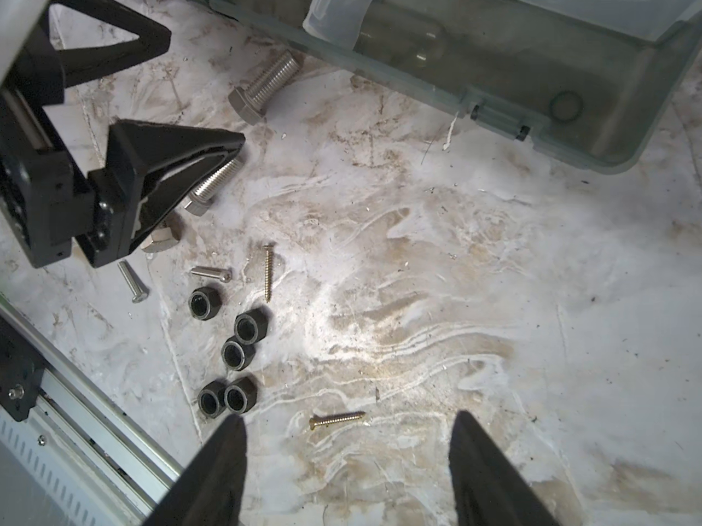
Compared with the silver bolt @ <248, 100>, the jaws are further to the right in the image.
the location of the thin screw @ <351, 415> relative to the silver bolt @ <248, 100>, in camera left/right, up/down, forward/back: 67mm to the right, 194mm down and 4mm forward
